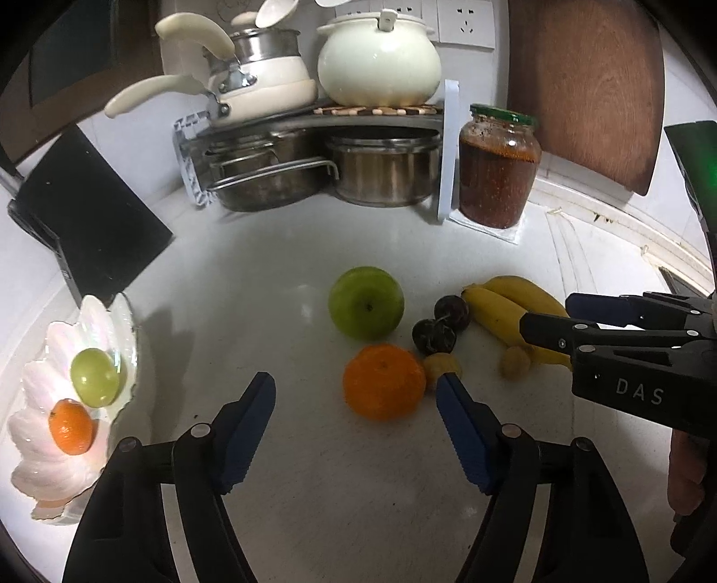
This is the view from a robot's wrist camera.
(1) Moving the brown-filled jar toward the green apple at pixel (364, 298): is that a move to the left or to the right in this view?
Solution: left
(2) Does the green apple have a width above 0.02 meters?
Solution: Yes.
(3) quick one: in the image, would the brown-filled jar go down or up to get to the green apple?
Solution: down
